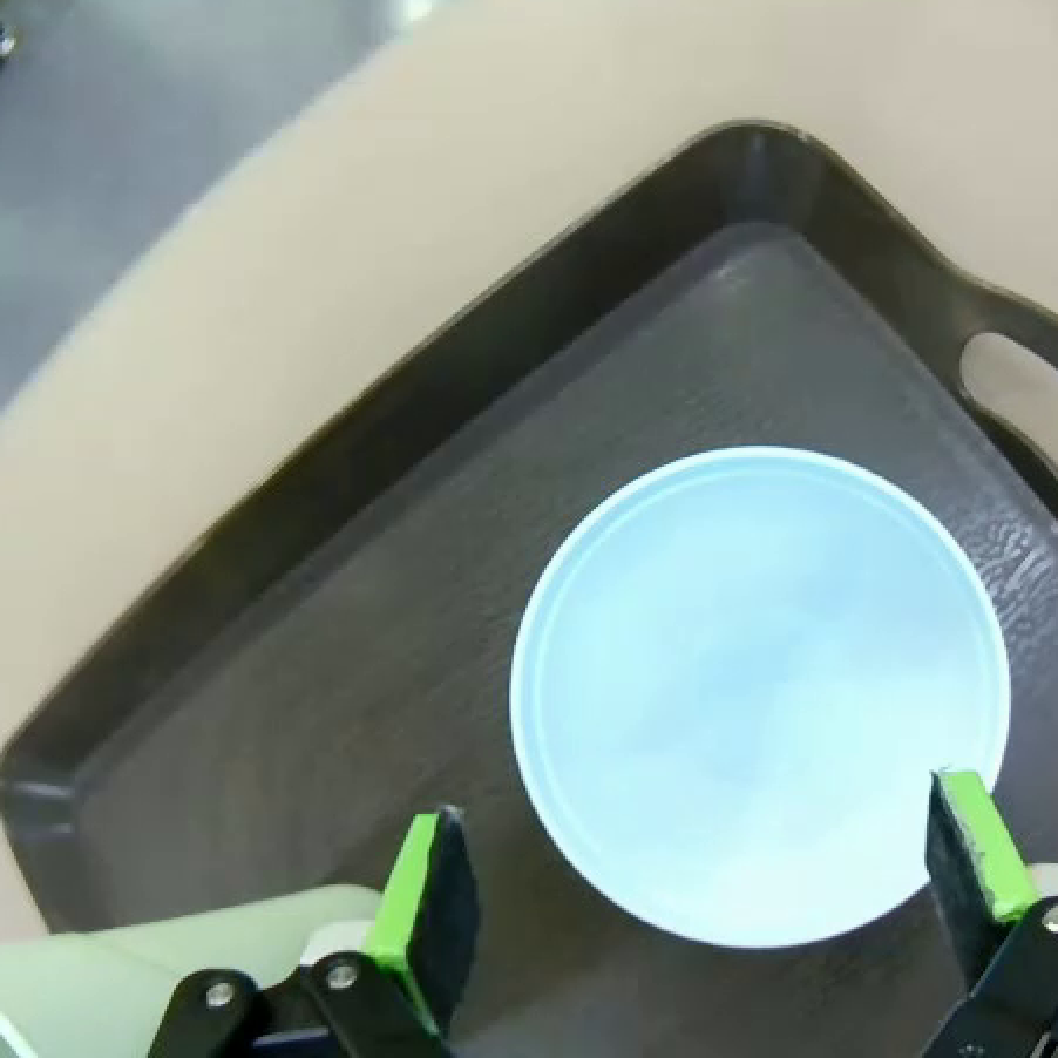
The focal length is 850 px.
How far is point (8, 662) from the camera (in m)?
0.299
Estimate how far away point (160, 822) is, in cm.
26.6
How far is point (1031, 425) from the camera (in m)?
0.240
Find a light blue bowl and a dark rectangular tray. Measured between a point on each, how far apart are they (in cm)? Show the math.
Light blue bowl: at (761, 641), depth ~ 19.1 cm
Dark rectangular tray: at (301, 688), depth ~ 26.4 cm
Offset across the image ~ 14.2 cm
Depth offset = 26.4 - 19.1 = 7.3 cm
Total distance = sqrt(offset across the image**2 + depth offset**2) = sqrt(14.2**2 + 7.3**2) = 16.0 cm
